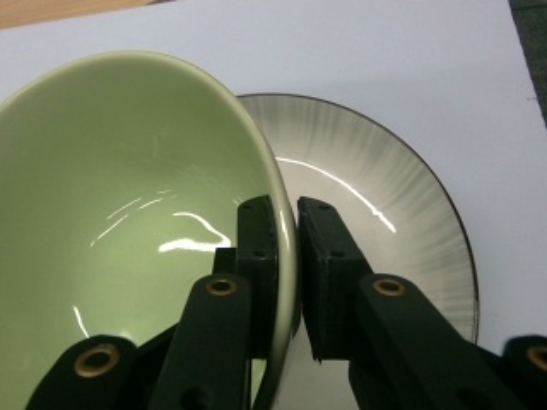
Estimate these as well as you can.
(1) How far is it from pixel [522, 101] over to pixel [501, 188]? Report lengths in metres. Tell me briefly.
Solution: Estimated: 0.052 metres.
(2) How far is it from pixel [417, 224] over to pixel [460, 205]? Report lengths in metres. Tell me briefly.
Solution: Estimated: 0.032 metres.
(3) How far is it from pixel [440, 303] over to pixel [356, 163]? Report lengths in metres. Tell me briefly.
Solution: Estimated: 0.070 metres.
(4) Looking at this photo, is pixel [356, 163] farther from the camera than pixel [440, 303]? (Y/N)
Solution: Y
